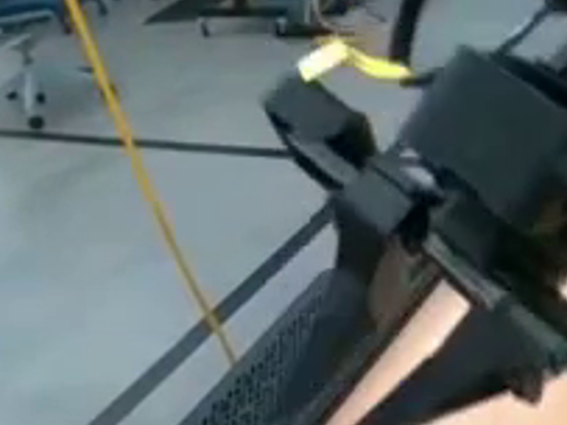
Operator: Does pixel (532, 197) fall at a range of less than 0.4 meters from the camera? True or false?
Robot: True.
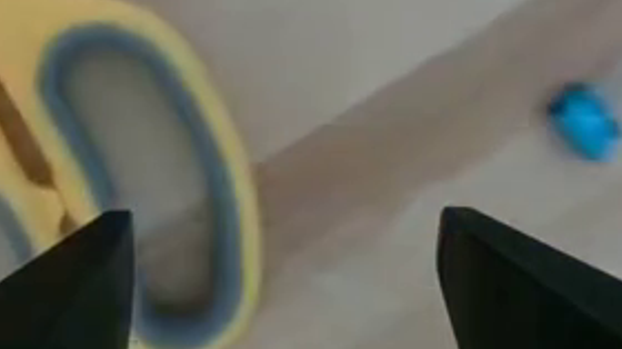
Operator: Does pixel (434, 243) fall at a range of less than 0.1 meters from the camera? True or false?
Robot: False.
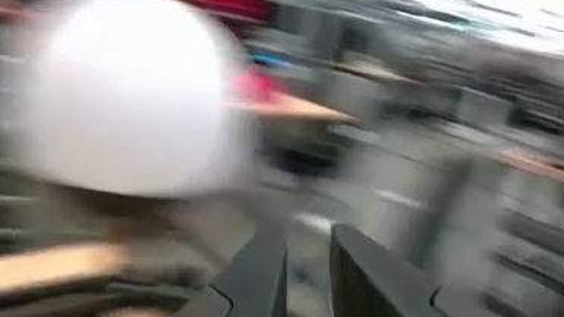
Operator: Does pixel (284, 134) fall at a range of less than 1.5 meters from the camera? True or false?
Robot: False.
